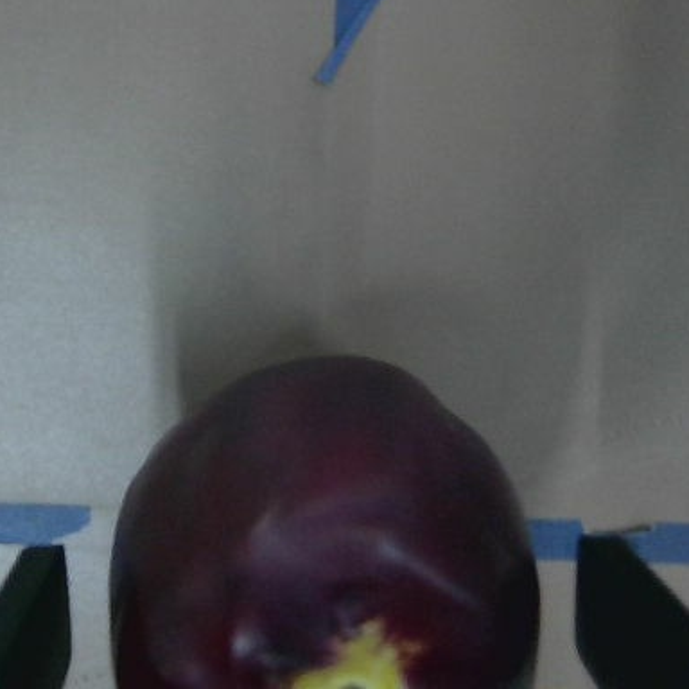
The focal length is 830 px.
**In the gripper's frame, where vertically is the dark purple apple compared with the gripper's line of pointing?**
2.5 cm up.

